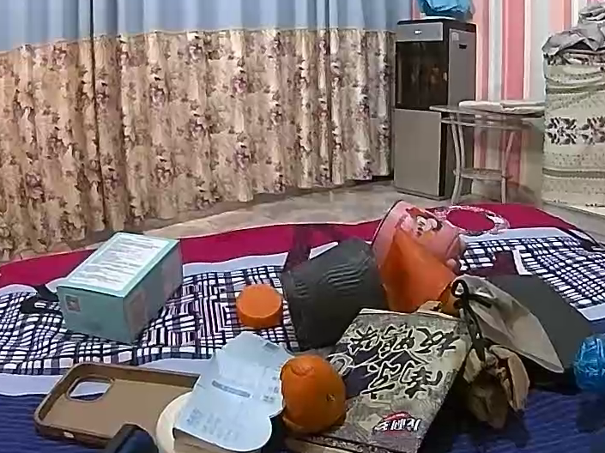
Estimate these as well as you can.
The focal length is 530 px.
Which is narrower when measured in real life, the stiff mint box @ [122, 285] or the round orange @ [312, 392]?

the round orange

In the wrist camera image, does the tan phone case @ [96, 396] need to be moved right or left to be at the flat printed packet?

right

Which direction, right or left, gets the round orange @ [312, 392] over to the stiff mint box @ [122, 285]?

left

which way does the stiff mint box @ [122, 285] move in the image to get to the flat printed packet, up or down?

down

If the robot picked up the stiff mint box @ [122, 285] and carried it over to the tan phone case @ [96, 396], would it move up or down in the image?

down

